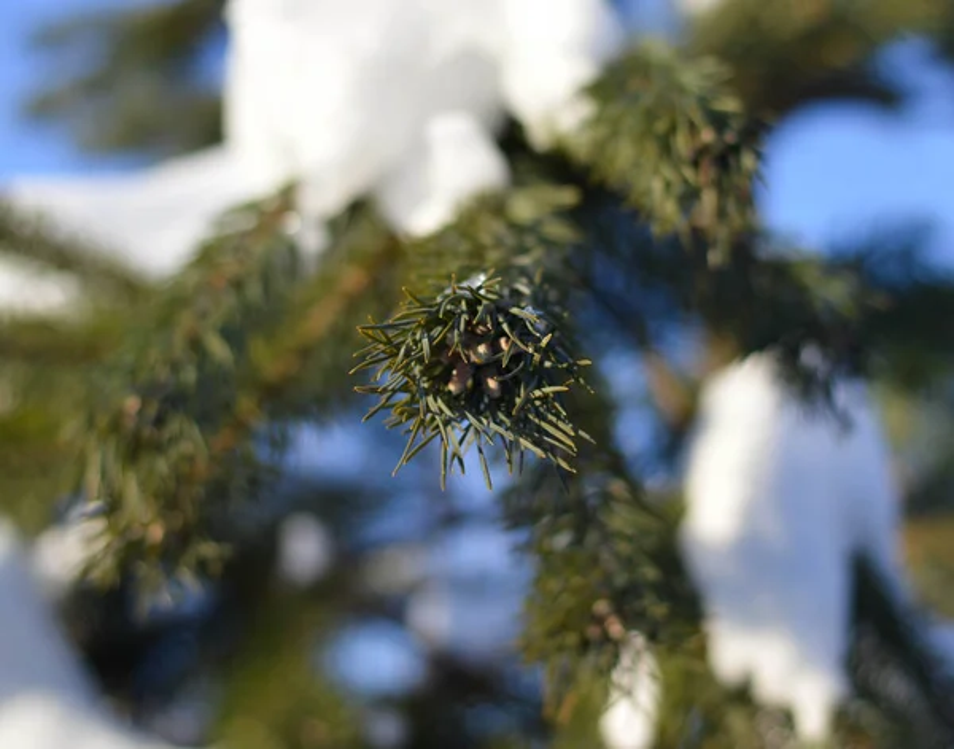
The estimated distance from pixel (263, 269) to the evergreen branch at pixel (207, 395) is 0.036 metres.
Comparing how far pixel (643, 185) and pixel (132, 250) are from the camera, the farther is pixel (132, 250).
Pixel (420, 182) and pixel (643, 185) sit about 0.056 metres from each other.
The evergreen branch at pixel (207, 395) lies at roughly 0.298 metres from the camera.
Looking through the camera, pixel (263, 269) is about 0.319 metres away.
From where the picture was taken, pixel (420, 182) is about 0.326 metres away.
